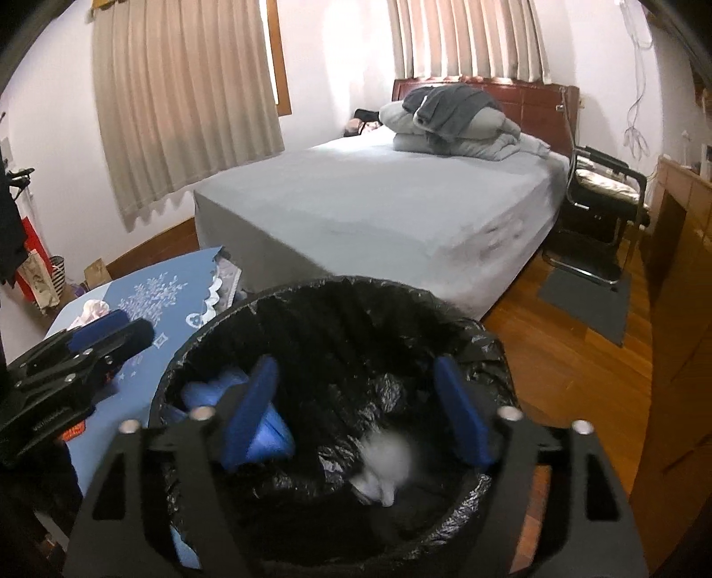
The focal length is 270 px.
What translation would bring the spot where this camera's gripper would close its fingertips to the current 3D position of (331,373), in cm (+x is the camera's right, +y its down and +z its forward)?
(-3.6, 7.3, 22.3)

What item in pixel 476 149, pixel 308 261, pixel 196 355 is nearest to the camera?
pixel 196 355

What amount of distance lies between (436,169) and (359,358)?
0.911 metres

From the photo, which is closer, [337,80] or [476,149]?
[476,149]

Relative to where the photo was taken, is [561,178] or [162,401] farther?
[561,178]

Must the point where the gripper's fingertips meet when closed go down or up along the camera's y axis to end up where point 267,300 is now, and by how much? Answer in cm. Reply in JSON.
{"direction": "up", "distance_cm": 2.6}

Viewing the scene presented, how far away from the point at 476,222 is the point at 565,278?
0.863 m

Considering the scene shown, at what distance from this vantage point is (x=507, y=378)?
189 mm

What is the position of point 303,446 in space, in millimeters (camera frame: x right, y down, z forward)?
(-74, 213, 327)

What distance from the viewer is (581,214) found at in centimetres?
122.5

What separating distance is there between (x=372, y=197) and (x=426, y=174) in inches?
12.73

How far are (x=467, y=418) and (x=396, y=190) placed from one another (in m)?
0.773

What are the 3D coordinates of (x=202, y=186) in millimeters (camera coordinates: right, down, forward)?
(-990, -674, 1442)

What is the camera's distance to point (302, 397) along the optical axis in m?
0.345

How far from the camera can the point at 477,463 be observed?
0.064 m

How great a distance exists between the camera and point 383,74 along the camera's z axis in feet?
7.213

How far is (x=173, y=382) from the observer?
0.756 ft

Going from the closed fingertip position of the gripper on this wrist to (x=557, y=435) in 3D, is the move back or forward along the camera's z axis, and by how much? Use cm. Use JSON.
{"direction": "back", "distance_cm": 6.5}

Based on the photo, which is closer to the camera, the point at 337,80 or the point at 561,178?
the point at 561,178

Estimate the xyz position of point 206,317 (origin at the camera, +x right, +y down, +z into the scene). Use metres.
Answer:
(-0.231, 0.040, 0.370)

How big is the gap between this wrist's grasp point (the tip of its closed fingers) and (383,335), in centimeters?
20.3

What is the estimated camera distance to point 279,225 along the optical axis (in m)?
0.720

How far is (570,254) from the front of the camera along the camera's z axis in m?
1.179

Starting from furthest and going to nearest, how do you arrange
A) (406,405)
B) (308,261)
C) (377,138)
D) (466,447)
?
(377,138), (308,261), (406,405), (466,447)

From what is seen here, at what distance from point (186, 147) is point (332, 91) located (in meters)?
1.617

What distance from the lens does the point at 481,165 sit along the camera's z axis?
102.9cm

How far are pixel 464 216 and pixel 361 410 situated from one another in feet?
1.639
